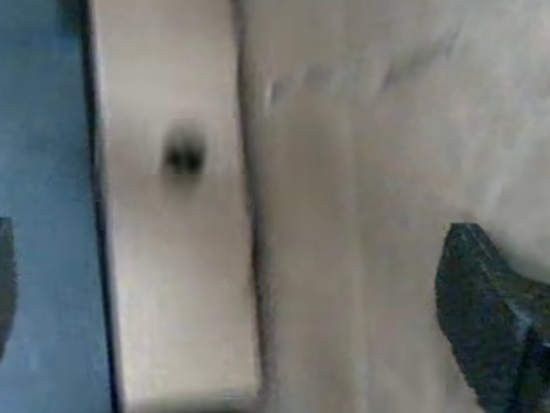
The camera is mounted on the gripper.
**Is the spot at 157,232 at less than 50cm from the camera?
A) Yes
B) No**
A

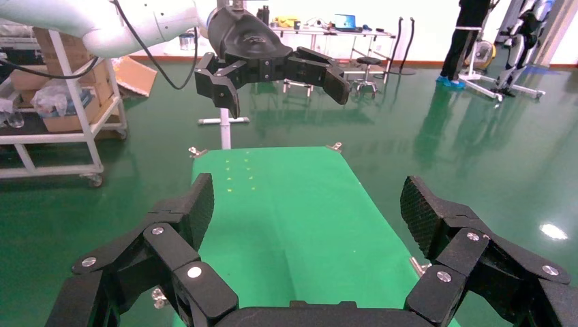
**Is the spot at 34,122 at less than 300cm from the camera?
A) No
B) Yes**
B

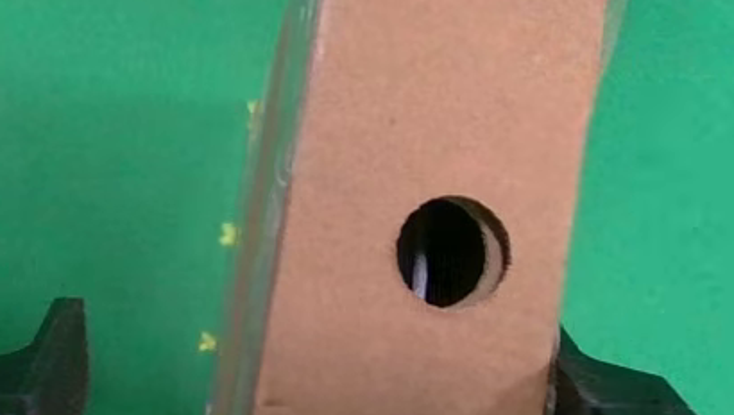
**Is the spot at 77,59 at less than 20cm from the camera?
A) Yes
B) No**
B

